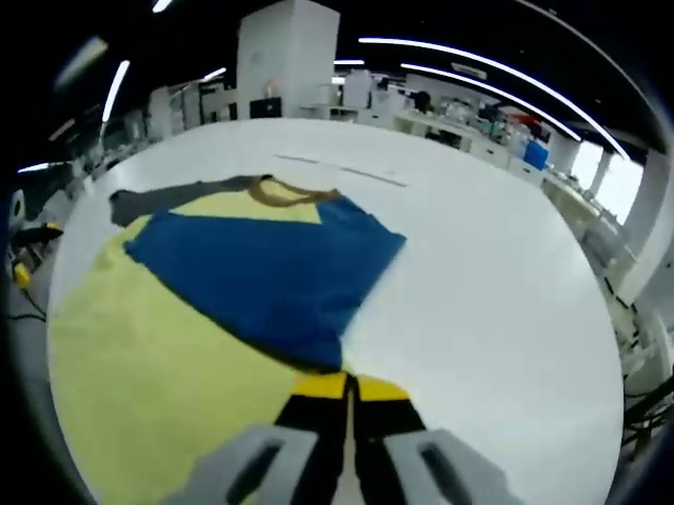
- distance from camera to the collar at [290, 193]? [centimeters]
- Depth: 27.3 cm.
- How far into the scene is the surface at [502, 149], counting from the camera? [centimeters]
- Its depth is about 150.2 cm.
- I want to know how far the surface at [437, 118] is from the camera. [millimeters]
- The surface at [437, 118] sits about 3774 mm away.
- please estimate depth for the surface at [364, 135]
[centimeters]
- That's 64.2 cm.
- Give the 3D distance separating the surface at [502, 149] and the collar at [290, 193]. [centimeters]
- Approximately 227.2 cm.
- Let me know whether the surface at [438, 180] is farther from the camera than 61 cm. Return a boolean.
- False
